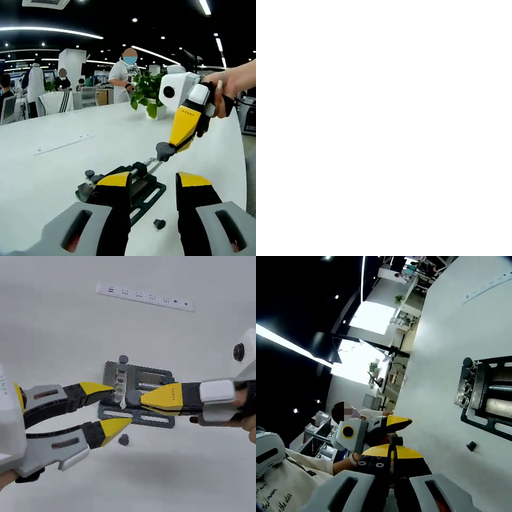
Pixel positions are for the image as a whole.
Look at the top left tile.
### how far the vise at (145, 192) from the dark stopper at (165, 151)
17.0 cm

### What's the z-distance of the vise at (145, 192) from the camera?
25.0 cm

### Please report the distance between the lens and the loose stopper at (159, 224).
17.2 cm

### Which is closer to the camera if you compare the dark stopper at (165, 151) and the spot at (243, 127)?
the dark stopper at (165, 151)

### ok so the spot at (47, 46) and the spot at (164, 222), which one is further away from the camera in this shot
the spot at (47, 46)

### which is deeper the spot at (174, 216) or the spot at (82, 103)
the spot at (82, 103)

